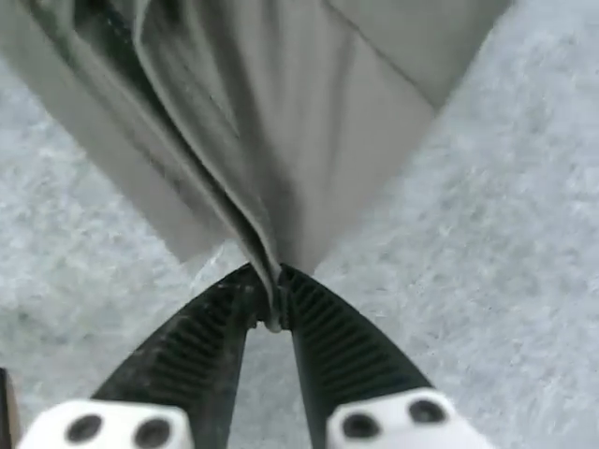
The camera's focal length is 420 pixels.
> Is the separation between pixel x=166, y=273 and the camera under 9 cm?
No.
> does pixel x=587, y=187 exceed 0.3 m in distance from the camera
No.
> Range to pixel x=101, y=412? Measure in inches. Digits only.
2.9
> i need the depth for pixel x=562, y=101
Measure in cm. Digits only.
19.9
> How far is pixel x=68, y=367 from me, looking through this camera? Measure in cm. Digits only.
18.5
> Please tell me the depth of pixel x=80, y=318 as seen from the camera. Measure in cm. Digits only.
17.9
